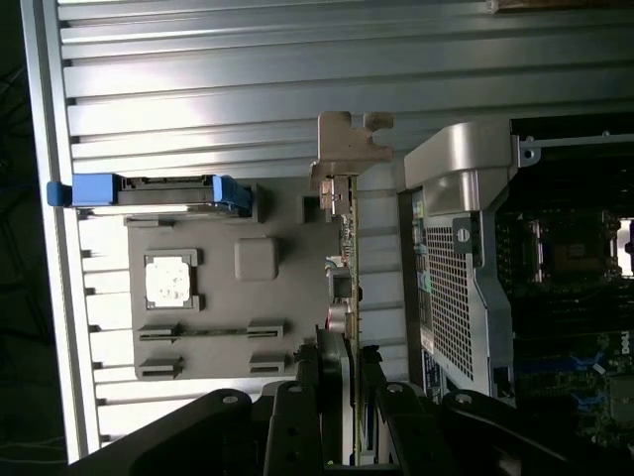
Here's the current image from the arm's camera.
How far away does the spot at pixel (281, 38) sit from the point where this was shot, in mm?
=> 406
Determine whether the spot at pixel (262, 105) is positioned at a distance of less than 200 mm from the camera. (yes/no)
=> no
What's the depth of the spot at pixel (452, 23) in this frame, in mm?
=> 405
Would the spot at pixel (542, 355) be more than 900 mm from the camera in this shot? (yes/no)
=> no
